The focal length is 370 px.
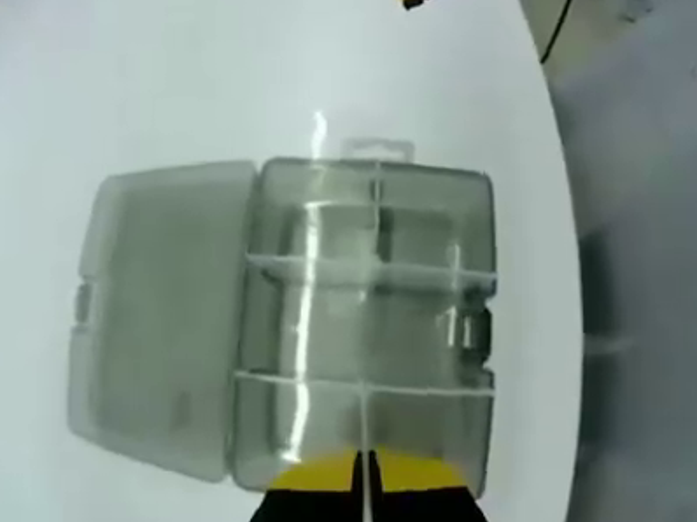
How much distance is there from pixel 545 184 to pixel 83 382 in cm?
32.8

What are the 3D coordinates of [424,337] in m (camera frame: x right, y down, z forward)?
(0.043, 0.042, 0.203)

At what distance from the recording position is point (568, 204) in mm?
224

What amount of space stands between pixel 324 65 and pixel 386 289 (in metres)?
0.176

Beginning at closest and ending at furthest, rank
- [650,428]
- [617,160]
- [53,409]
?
1. [650,428]
2. [53,409]
3. [617,160]

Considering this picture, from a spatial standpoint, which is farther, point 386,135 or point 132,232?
point 386,135

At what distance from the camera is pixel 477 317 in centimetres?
16.5

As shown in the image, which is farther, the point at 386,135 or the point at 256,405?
the point at 386,135

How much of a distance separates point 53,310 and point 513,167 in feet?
1.142

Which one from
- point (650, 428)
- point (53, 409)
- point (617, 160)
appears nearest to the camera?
point (650, 428)

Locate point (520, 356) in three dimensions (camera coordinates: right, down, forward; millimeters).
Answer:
(103, 55, 199)

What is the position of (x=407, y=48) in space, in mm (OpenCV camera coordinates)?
(45, -171, 260)

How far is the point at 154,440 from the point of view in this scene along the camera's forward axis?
0.165 metres

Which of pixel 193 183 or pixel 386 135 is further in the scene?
pixel 386 135

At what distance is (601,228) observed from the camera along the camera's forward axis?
23.5cm

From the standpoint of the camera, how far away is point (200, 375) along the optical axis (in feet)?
0.586

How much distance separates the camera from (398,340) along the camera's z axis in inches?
8.00

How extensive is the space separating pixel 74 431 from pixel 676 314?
389 millimetres

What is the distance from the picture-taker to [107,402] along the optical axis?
0.176 m

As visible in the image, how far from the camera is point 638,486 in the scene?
0.498ft

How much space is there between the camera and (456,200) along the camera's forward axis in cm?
18.7

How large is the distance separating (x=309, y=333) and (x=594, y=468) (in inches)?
8.72

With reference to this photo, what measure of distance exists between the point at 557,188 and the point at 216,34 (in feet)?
1.005
